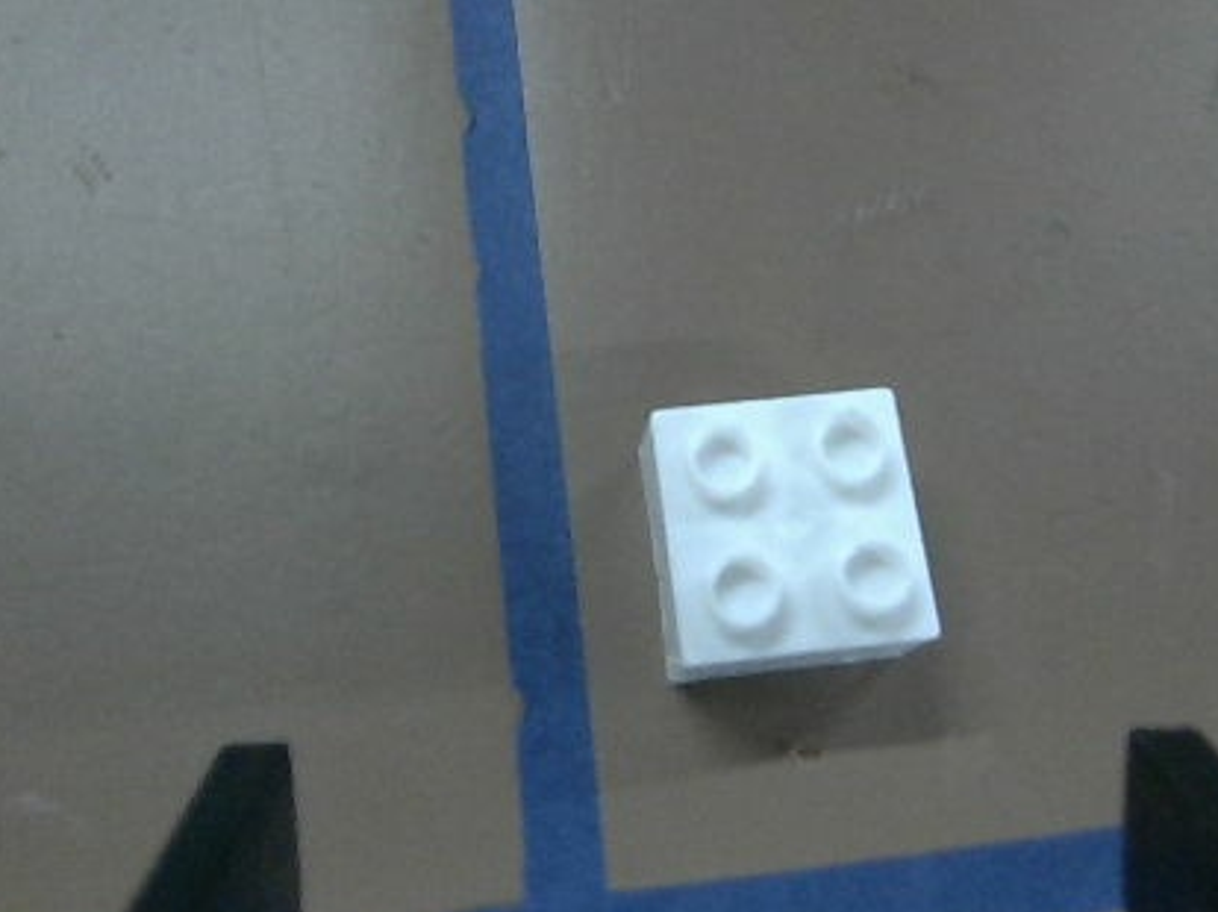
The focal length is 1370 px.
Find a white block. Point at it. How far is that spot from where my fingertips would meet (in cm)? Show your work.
Where the fingertips would meet: at (700, 772), depth ~ 16.0 cm
White block: at (781, 501), depth ~ 17.0 cm
Ahead = object depth - fingertip depth = 17.0 - 16.0 = 1.0 cm
Right of the fingertips ~ 1.1 cm
Down from the fingertips ~ -3.0 cm
Straight-line distance = sqrt(ahead**2 + right**2 + down**2) = sqrt(1.0**2 + 1.1**2 + (-3.0)**2) = 3.3 cm
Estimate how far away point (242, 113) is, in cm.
20.7
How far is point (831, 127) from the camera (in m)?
0.209
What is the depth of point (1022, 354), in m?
0.197
